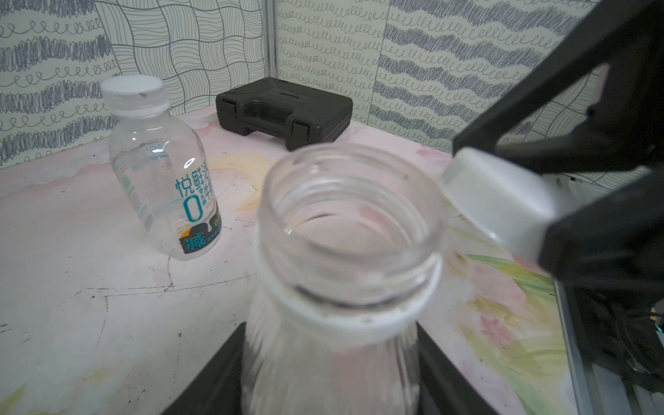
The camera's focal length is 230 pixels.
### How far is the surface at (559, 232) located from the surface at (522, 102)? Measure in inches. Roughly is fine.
2

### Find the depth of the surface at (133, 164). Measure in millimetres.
188

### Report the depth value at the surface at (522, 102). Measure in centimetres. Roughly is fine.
7

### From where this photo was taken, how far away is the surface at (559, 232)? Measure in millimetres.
50

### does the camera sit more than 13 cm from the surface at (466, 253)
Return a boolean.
true

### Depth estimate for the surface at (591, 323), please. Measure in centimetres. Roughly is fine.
24

